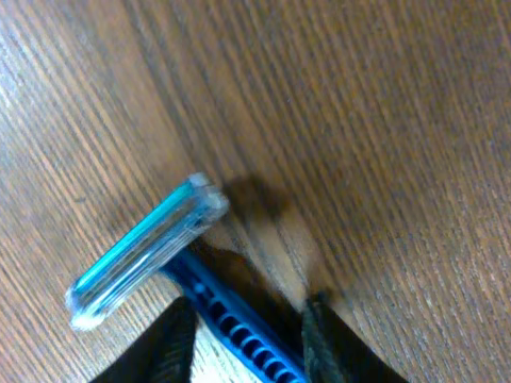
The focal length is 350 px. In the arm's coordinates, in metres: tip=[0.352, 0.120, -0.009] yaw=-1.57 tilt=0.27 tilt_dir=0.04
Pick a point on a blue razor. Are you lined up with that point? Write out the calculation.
Blue razor: at (151, 250)
Where the gripper would land: (246, 314)
Gap right in the image: about -0.023 m
Gap up in the image: about 0.020 m
Image right, in the arm's axes = (cos(yaw), sin(yaw)) = (cos(-1.57), sin(-1.57)) = (0.001, -1.000)
Image up, in the arm's axes = (-sin(yaw), cos(yaw)) = (1.000, 0.001)
Move = gap right * image right + gap up * image up = -0.023 * (0.001, -1.000) + 0.020 * (1.000, 0.001) = (0.020, 0.023) m
New position = tip + move = (0.352, 0.120) + (0.020, 0.023) = (0.372, 0.143) m
Distance to move = sqrt(0.020^2 + 0.023^2) = 0.030 m
Lined up (within 0.02 m)? 0.030 >= 0.02, so no
